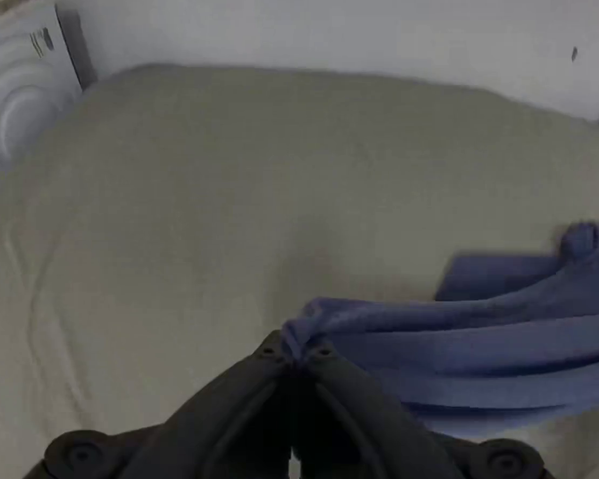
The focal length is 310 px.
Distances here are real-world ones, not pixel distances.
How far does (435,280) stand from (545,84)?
0.817m

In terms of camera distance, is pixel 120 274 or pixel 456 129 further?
pixel 456 129

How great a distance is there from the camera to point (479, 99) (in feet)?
2.015

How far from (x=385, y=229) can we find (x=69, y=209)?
462 mm

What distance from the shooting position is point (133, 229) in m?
0.360

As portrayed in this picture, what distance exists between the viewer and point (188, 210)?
1.251ft

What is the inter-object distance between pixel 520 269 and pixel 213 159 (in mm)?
451

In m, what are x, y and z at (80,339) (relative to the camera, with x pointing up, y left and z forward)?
(-0.115, 0.236, 0.268)

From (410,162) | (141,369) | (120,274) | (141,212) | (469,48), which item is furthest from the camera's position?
(469,48)

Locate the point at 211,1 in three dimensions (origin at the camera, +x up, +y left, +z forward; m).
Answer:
(0.642, 0.243, 0.638)

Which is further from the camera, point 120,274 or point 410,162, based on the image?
point 410,162

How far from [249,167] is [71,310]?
1.014 ft

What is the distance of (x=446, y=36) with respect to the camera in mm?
613

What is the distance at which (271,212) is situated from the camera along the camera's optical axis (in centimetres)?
37.7

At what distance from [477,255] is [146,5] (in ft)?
3.392

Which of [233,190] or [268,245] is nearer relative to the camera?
[268,245]

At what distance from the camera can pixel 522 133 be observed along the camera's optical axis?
1.706 feet

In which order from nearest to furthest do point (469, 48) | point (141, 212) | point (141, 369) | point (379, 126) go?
point (141, 369), point (141, 212), point (379, 126), point (469, 48)

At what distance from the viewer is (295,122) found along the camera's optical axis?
1.690 feet

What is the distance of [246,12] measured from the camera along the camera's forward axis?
0.657 m

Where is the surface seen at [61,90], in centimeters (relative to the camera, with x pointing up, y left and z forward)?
(45.3, 76.5, 69.6)

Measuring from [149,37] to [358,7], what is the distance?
2.101 ft

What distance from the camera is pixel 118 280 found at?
31.5 centimetres
